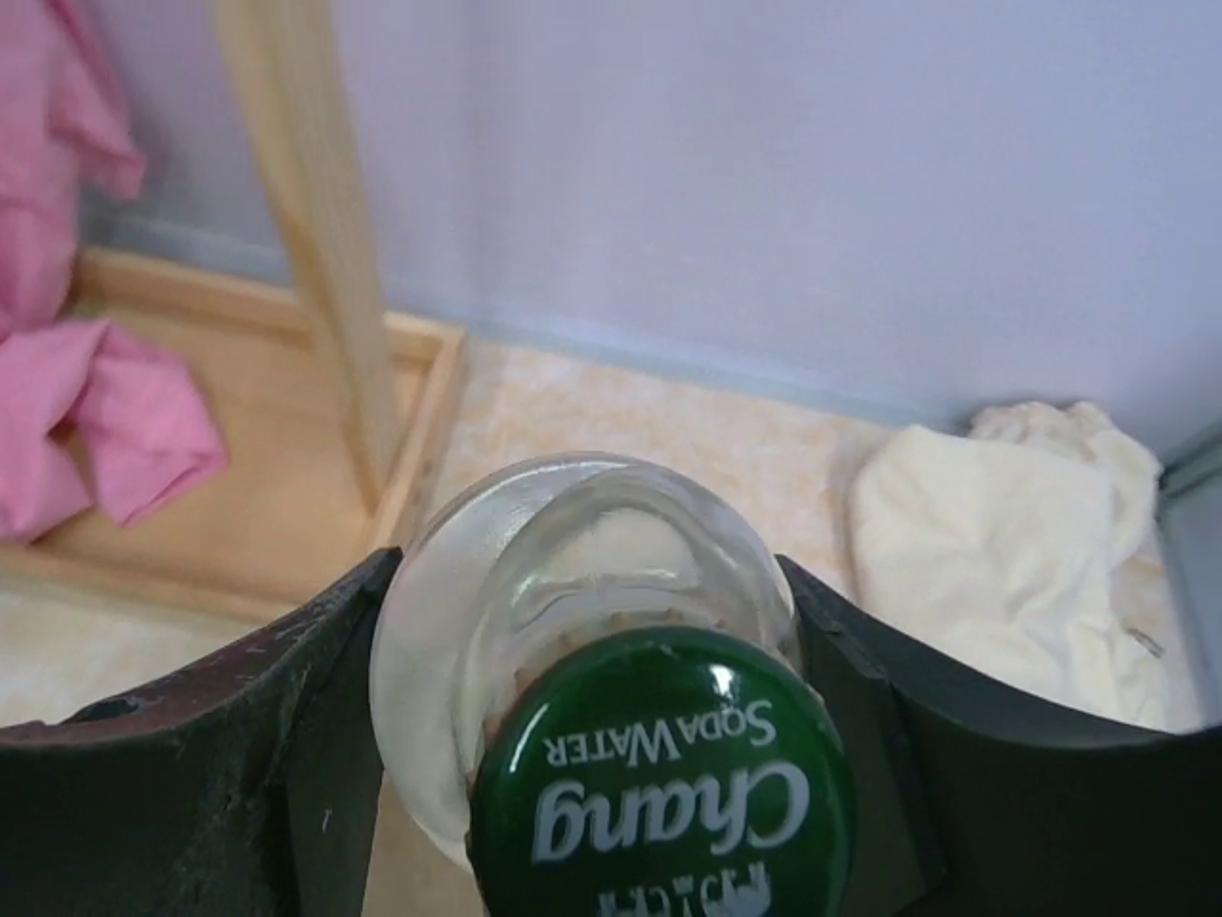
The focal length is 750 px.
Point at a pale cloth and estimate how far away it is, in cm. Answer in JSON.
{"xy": [990, 543], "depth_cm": 51.1}
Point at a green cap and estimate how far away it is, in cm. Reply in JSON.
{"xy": [663, 774], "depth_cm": 7.4}
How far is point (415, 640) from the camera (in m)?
0.11
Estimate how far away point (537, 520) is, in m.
0.12
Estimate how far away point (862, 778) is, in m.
0.09
